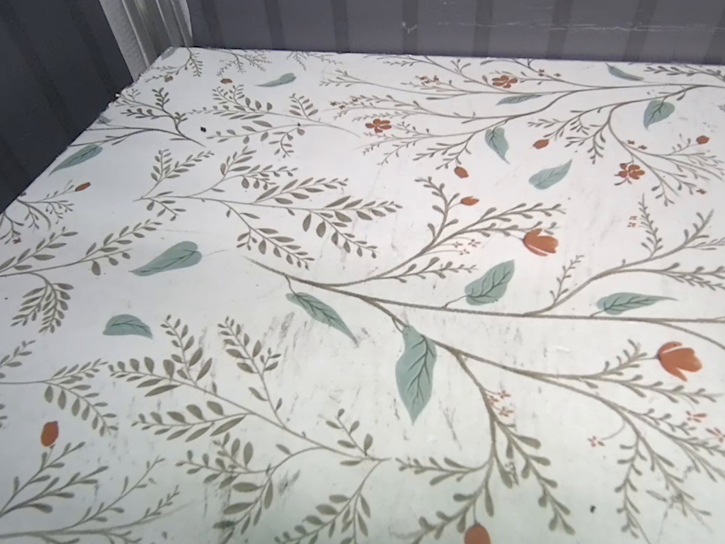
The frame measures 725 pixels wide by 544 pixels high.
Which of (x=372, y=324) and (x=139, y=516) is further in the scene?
(x=372, y=324)

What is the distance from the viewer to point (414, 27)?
402 millimetres

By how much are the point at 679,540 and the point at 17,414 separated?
0.230m

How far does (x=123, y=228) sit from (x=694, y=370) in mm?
263

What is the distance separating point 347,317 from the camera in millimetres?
198

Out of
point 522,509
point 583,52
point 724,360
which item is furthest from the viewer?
point 583,52

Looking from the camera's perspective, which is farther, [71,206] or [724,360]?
[71,206]

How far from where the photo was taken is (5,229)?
26.0cm

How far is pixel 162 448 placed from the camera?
0.541 ft

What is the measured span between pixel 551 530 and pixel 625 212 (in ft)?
0.499

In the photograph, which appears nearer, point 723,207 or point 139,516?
point 139,516

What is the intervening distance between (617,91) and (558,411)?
0.225 m

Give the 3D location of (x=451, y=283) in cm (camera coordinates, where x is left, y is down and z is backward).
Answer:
(-3.9, 0.6, -20.6)

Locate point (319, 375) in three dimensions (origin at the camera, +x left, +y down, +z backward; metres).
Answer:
(0.016, 0.038, -0.180)

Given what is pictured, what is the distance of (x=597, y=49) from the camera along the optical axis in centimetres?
37.7

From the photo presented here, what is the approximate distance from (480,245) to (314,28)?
28.6 cm

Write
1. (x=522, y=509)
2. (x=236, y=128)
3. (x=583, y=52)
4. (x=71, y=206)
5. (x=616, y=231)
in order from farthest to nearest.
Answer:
(x=583, y=52) > (x=236, y=128) > (x=71, y=206) > (x=616, y=231) > (x=522, y=509)

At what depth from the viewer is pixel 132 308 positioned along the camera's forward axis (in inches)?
8.38

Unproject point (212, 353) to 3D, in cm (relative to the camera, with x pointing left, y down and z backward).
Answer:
(6.0, 3.2, -19.2)

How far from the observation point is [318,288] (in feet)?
0.692

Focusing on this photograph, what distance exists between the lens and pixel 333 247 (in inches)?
8.99

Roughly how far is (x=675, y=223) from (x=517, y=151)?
0.087m

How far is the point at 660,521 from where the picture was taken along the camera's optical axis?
5.22 inches
